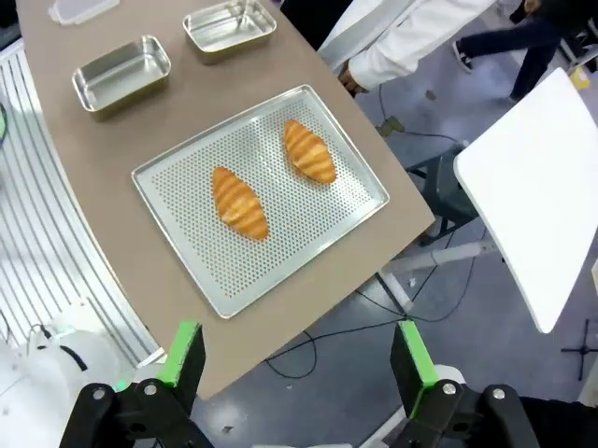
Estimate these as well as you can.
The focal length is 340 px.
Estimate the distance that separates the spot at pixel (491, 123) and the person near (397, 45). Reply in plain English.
Roughly 1945 millimetres.
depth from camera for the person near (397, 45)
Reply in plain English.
Approximately 659 millimetres.
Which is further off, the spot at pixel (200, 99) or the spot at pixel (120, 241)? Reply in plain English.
The spot at pixel (200, 99) is further away.
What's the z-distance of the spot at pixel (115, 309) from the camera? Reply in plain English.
Around 620 millimetres.
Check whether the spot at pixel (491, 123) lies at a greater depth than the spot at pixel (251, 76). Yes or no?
yes
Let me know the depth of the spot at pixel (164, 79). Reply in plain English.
Close to 560 millimetres.
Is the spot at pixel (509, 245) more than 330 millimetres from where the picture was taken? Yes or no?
yes
